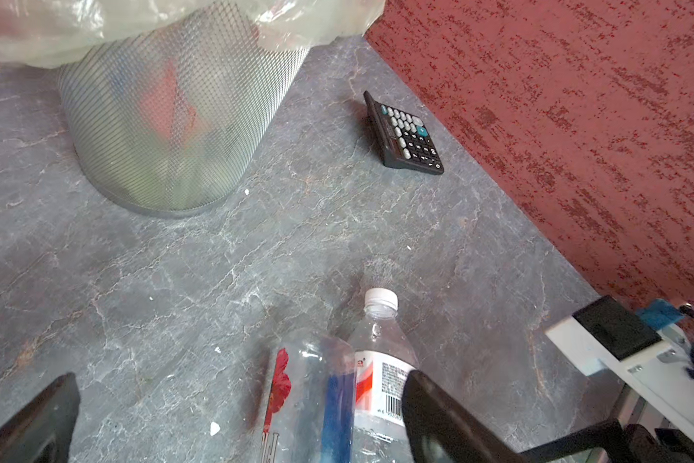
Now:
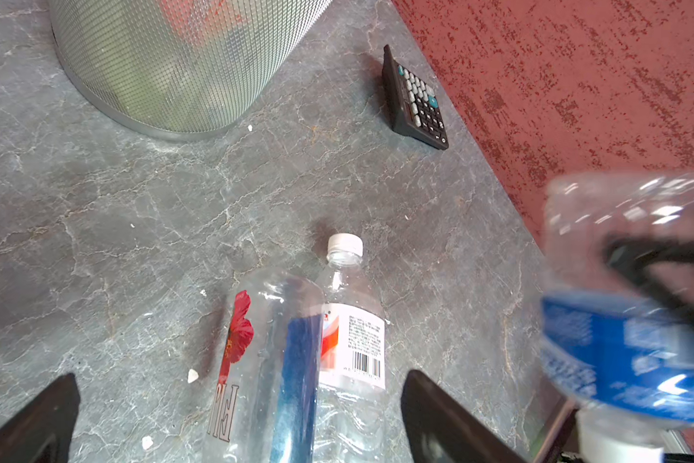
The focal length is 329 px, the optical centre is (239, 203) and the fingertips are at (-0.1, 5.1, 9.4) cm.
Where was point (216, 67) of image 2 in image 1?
[202, 157]
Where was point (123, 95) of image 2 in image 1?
[133, 191]
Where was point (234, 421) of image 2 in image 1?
out of view
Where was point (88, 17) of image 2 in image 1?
[98, 140]
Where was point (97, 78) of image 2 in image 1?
[111, 181]
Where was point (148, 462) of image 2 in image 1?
out of view
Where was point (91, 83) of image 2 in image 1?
[107, 185]
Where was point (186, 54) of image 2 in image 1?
[175, 154]
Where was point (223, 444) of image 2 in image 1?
out of view
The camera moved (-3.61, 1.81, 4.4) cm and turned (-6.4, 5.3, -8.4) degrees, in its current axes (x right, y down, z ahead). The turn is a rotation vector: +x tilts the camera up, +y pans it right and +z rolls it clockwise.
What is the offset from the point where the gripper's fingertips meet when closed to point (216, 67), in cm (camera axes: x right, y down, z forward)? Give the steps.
Same point in image 1: (202, 157)
Lens distortion: small, but non-square pixels can throw off triangulation
Depth ~ 23.8 cm
Right of the camera ~ -1.7 cm
Down from the camera ~ -9.2 cm
From the fingertips = (right, down, depth) - fingertips = (-1.7, -9.2, 23.8) - (-0.1, 5.1, 9.4) = (-1.6, -14.3, 14.4) cm
Between the fingers? no
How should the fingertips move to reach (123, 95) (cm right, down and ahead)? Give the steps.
Same point in image 1: (133, 191)
Lens distortion: small, but non-square pixels can throw off triangulation
Depth ~ 27.4 cm
Right of the camera ~ -9.7 cm
Down from the camera ~ -8.4 cm
From the fingertips = (right, down, depth) - fingertips = (-9.7, -8.4, 27.4) - (-0.1, 5.1, 9.4) = (-9.6, -13.5, 18.0) cm
Between the fingers? no
